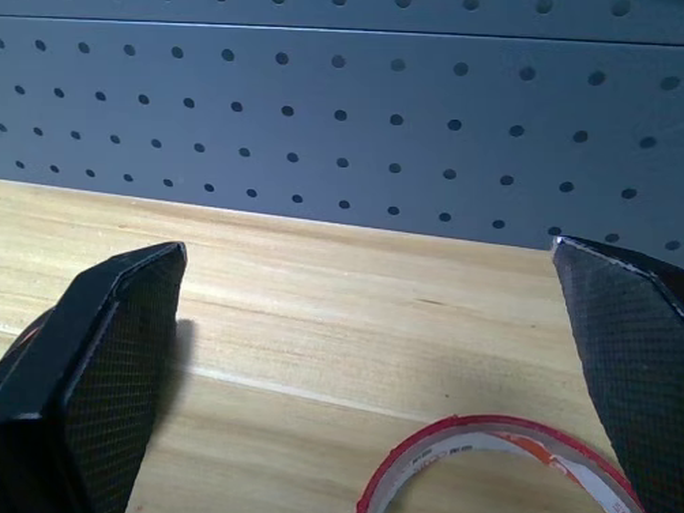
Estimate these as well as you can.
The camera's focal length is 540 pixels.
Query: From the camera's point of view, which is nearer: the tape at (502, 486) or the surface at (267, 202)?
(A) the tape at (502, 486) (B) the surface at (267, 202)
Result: (A) the tape at (502, 486)
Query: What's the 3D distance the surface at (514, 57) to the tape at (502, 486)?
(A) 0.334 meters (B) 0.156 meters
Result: (B) 0.156 meters
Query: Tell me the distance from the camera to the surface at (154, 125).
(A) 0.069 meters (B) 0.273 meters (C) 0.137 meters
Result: (B) 0.273 meters
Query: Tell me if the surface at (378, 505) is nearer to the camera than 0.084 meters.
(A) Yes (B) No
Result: (B) No
